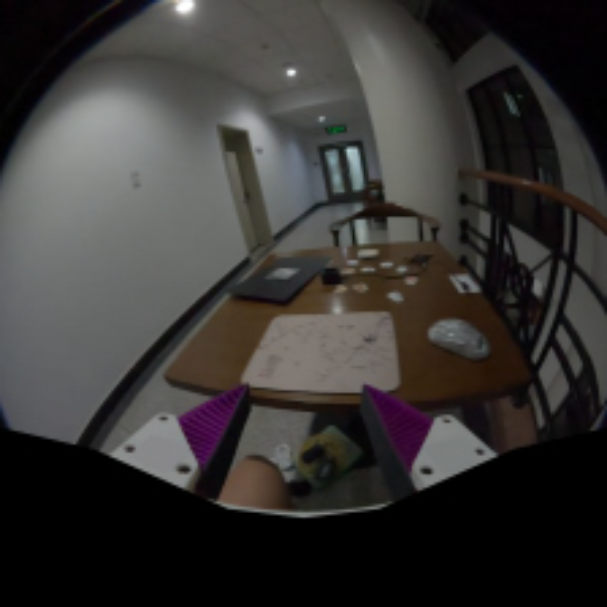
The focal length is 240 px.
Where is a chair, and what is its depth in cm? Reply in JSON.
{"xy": [383, 210], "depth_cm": 146.0}
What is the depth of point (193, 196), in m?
2.160
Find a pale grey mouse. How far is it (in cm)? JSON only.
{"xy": [462, 337], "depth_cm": 33.6}
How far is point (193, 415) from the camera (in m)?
0.105
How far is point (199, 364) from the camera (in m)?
0.454
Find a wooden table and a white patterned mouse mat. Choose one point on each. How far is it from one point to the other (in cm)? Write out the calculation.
Wooden table: at (245, 340), depth ≈ 50.4 cm
White patterned mouse mat: at (323, 350), depth ≈ 42.8 cm
Gap across the image ≈ 16.5 cm
Depth gap = 50.4 - 42.8 = 7.6 cm
Straight-line distance = sqrt(gap across the image^2 + depth gap^2) = sqrt(16.5^2 + 7.6^2) = 18.2 cm
